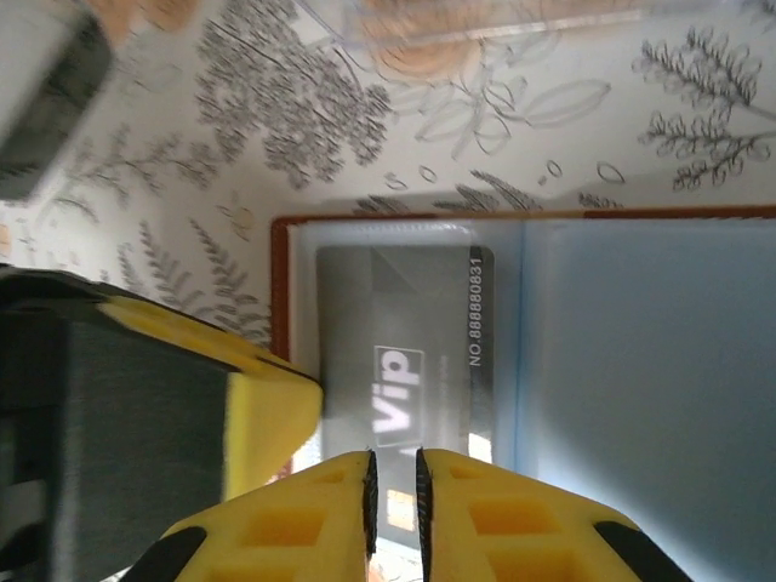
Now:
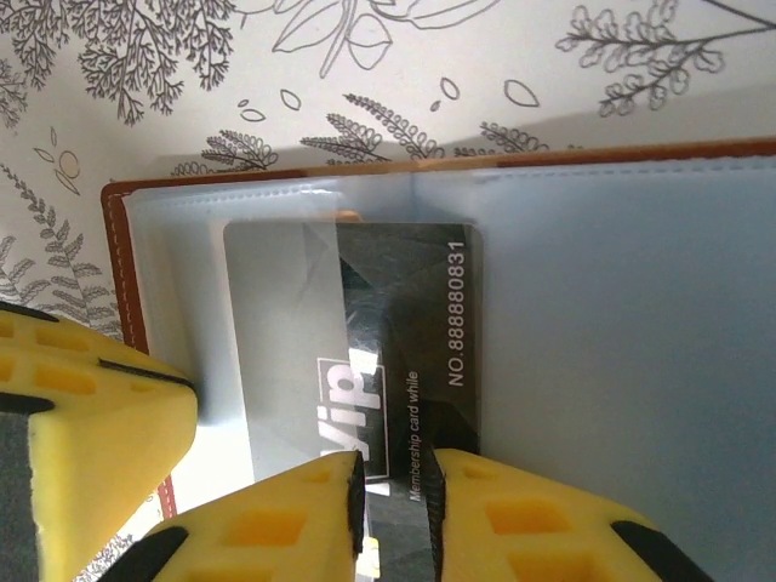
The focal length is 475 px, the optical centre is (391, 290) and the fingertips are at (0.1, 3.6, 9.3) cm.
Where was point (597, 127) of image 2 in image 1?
[670, 198]
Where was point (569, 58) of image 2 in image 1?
[648, 149]
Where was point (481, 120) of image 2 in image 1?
[579, 192]
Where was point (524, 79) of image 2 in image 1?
[613, 163]
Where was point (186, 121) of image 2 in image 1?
[342, 188]
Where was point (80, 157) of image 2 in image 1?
[254, 213]
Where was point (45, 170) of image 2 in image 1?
[224, 222]
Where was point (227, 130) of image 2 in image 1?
[375, 195]
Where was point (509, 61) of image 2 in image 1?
[601, 150]
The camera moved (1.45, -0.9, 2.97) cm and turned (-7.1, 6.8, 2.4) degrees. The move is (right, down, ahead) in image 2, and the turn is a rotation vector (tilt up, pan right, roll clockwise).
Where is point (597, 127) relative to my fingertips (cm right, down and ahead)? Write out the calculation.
Match in image 1: (670, 198)
Lens distortion: small
Without the rotation = (670, 198) rotated by (7.1, -6.8, -2.4) degrees = (601, 132)
Parallax in y = 132 − 127 = 5 px, too small to triangulate
Depth ≈ 8.2 cm
Right of the camera = (x − centre x) × depth / focal length = (597 − 391) × 8.2 / 475 = 3.6 cm
Down from the camera = (y − centre y) × depth / focal length = (127 − 290) × 8.2 / 475 = -2.8 cm
Offset = (right, down, depth) − fingertips = (3.6, -2.8, 8.2) − (0.1, 3.6, 9.3) = (3.5, -6.4, -1.1) cm
Is that point where the fingertips would close? no
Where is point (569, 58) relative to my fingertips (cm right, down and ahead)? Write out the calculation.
Match in image 1: (648, 149)
Lens distortion: small
Without the rotation = (648, 149) rotated by (7.1, -6.8, -2.4) degrees = (582, 82)
Parallax in y = 82 − 58 = 24 px
Pixels from centre = 82 − 290 = -208 px
Depth = (focal length × move down − pixels from centre × move ahead) / parallax = (475 × (-0.9) − (-208) × 2.97) / 24 = (-427.5 − (-617.76)) / 24 = 190.26 / 24 = 7.9 cm
Right of the camera = (x − centre x) × depth / focal length = (569 − 391) × 7.9 / 475 = 3.0 cm
Down from the camera = (y − centre y) × depth / focal length = (58 − 290) × 7.9 / 475 = -3.9 cm
Offset = (right, down, depth) − fingertips = (3.0, -3.9, 7.9) − (0.1, 3.6, 9.3) = (2.9, -7.5, -1.4) cm
Is that point where the fingertips would close? no
